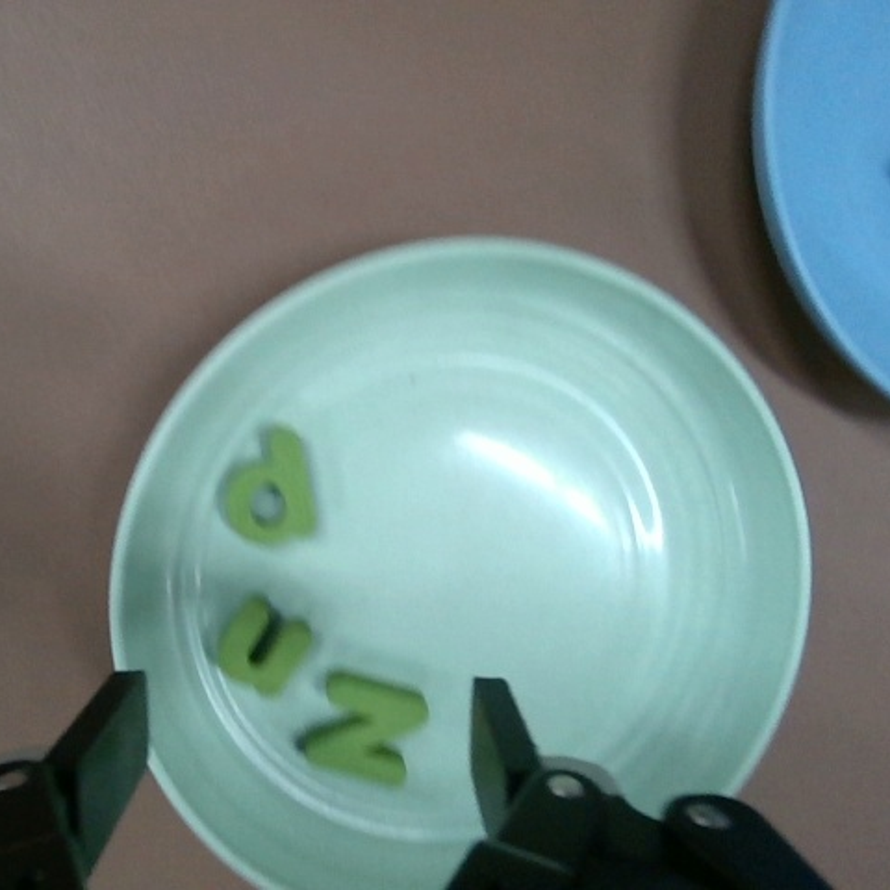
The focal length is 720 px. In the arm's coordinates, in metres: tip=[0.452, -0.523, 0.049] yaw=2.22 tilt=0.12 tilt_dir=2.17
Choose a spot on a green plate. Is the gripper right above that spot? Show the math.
Green plate: pixel (588, 555)
Going straight down, the gripper lands at: (300, 652)
Offset right in the image ≈ 0.091 m
Offset up in the image ≈ 0.024 m
Image right, in the arm's axes = (cos(yaw), sin(yaw)) = (cos(2.22), sin(2.22)) = (-0.605, 0.797)
Image up, in the arm's axes = (-sin(yaw), cos(yaw)) = (-0.797, -0.605)
Move = offset right × image right + offset up × image up = 0.091 × (-0.605, 0.797) + 0.024 × (-0.797, -0.605) = (-0.074, 0.058) m
New position = tip + move = (0.452, -0.523) + (-0.074, 0.058) = (0.378, -0.465) m
Length of the move = √((-0.074)² + 0.058²) = 0.094 m
Lined up (within 0.02 m)? 0.094 ≥ 0.02, so no
